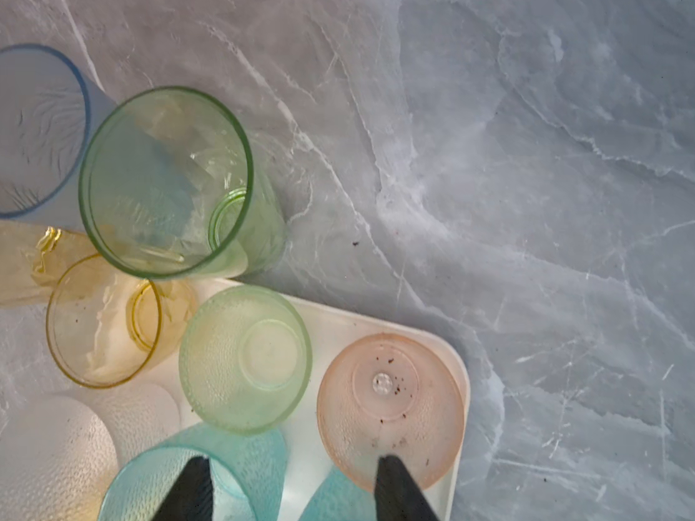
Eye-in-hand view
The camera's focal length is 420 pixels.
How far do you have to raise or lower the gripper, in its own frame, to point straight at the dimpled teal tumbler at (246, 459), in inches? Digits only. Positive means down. 4
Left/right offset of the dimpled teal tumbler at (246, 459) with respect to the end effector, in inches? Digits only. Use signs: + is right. -1
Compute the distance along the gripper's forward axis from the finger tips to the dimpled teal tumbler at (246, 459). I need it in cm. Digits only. 8
